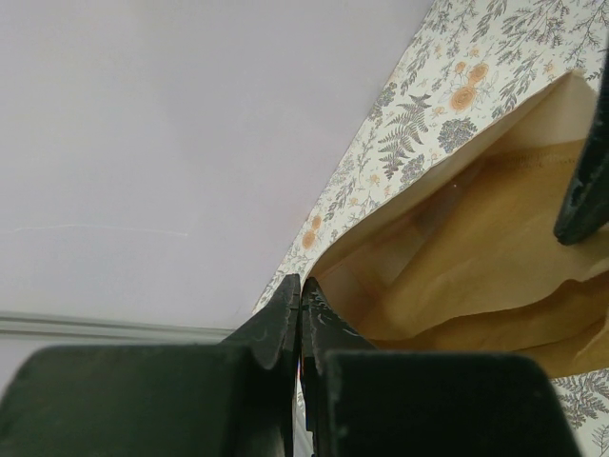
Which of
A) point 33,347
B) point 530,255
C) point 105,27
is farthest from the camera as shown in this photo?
point 33,347

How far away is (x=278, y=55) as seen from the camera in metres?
0.593

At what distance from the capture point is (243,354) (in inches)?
1.41

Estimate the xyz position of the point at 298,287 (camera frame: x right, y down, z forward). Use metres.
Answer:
(-0.002, 0.018, 0.123)

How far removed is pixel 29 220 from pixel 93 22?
29.9 centimetres

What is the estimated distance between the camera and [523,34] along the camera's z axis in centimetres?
52.0

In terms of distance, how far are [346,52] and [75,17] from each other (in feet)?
1.336

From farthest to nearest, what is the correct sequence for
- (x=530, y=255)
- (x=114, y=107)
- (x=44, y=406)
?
(x=114, y=107) → (x=530, y=255) → (x=44, y=406)

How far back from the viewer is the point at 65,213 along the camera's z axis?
567mm

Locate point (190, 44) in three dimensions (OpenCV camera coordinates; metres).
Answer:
(-0.165, -0.269, 0.527)

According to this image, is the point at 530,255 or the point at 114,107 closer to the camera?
the point at 530,255

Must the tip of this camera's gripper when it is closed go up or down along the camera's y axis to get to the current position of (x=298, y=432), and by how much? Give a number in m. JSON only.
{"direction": "down", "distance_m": 0.032}

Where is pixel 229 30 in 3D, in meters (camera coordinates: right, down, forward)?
(-0.112, -0.296, 0.542)

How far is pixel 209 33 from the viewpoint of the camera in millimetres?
531

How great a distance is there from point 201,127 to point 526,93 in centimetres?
47.8

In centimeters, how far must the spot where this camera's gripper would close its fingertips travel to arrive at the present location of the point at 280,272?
69.0

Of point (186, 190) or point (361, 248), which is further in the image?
point (186, 190)

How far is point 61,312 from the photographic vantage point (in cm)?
65.0

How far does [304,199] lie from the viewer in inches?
30.48

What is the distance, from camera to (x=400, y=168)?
637 millimetres

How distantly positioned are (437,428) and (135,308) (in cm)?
78.2

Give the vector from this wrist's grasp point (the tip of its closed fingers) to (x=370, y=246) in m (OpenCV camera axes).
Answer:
(0.030, -0.013, 0.009)

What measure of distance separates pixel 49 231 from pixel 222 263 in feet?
0.995

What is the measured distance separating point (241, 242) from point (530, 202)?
65.3cm

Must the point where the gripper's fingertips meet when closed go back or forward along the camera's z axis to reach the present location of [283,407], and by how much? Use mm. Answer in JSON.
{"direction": "back", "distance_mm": 94}

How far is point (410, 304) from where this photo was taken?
0.163m
